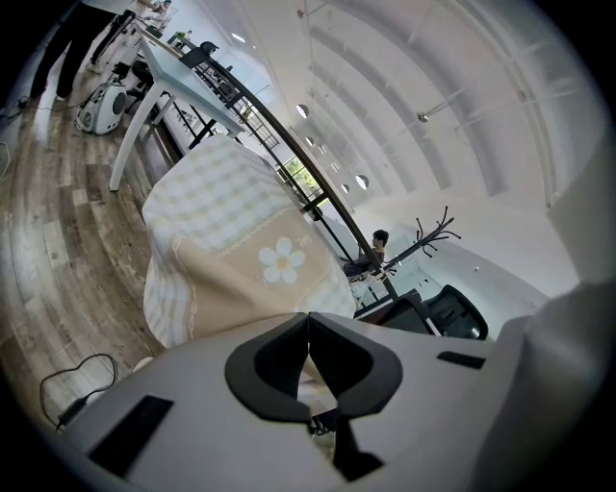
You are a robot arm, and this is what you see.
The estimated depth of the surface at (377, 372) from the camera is 4 cm.
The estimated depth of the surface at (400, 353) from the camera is 5 cm.
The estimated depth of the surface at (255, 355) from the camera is 5 cm.
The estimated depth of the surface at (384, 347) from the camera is 6 cm.
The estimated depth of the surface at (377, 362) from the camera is 5 cm.
